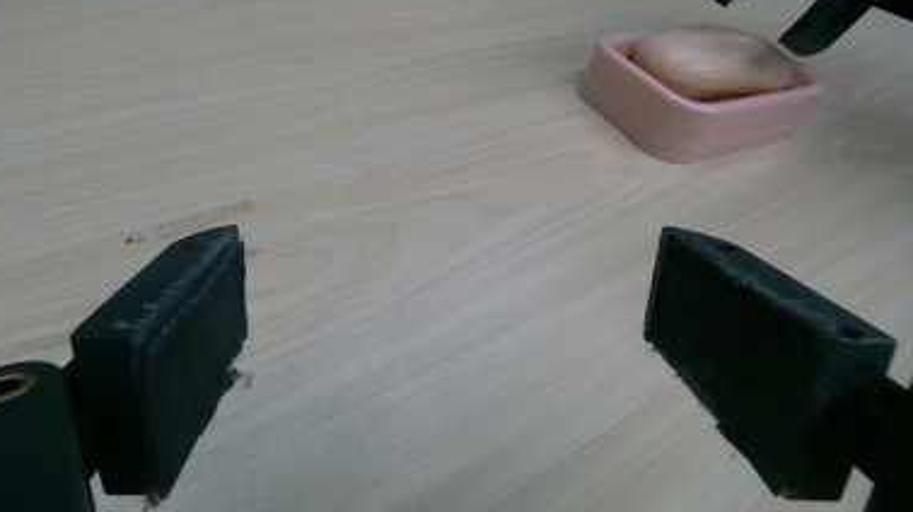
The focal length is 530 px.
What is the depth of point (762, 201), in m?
0.270
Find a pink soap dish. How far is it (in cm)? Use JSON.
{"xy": [687, 131], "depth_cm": 27.3}
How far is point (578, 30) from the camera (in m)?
0.394
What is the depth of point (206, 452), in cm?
15.3
